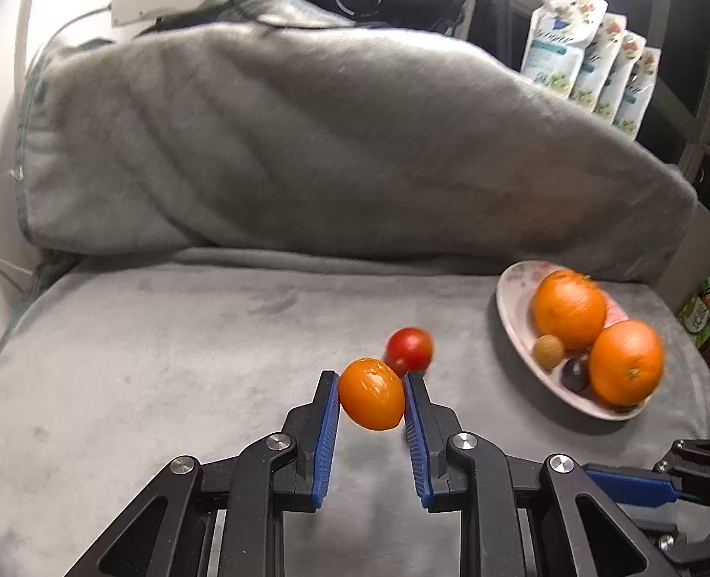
Query: Which one is closer up, the spot at pixel (x=539, y=205) or the spot at pixel (x=240, y=376)?
Result: It's the spot at pixel (x=240, y=376).
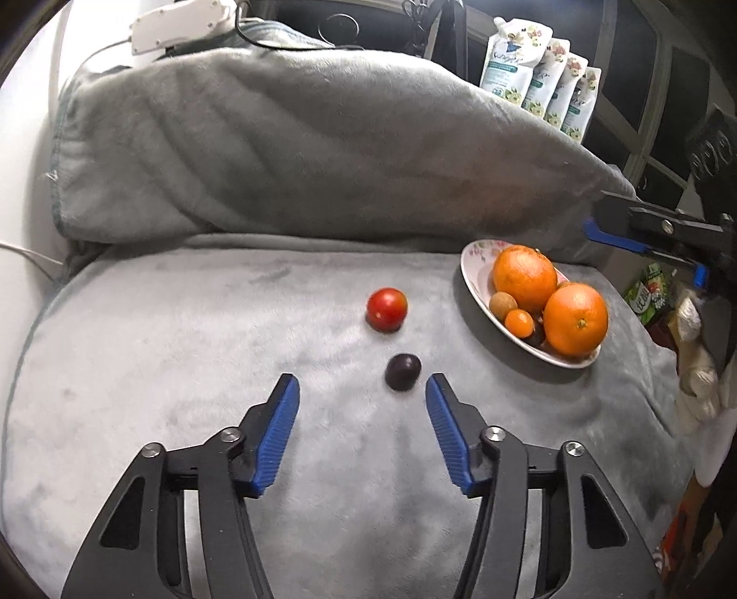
Query: Which one is closer up, the spot at pixel (x=280, y=530) or the spot at pixel (x=186, y=259)?
Result: It's the spot at pixel (x=280, y=530).
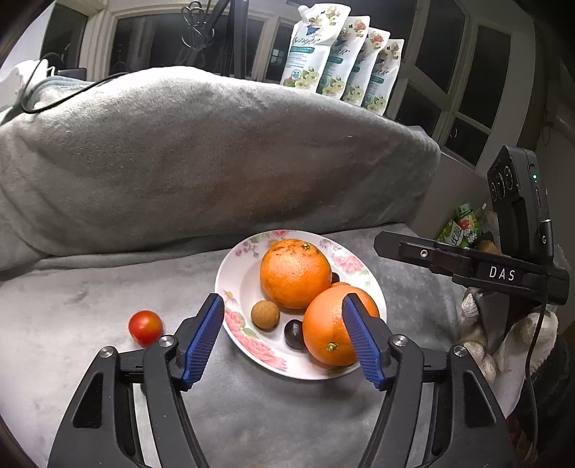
Query: Which one is closer up, the spot at pixel (x=184, y=170) or the spot at pixel (x=308, y=159)?
Result: It's the spot at pixel (x=184, y=170).
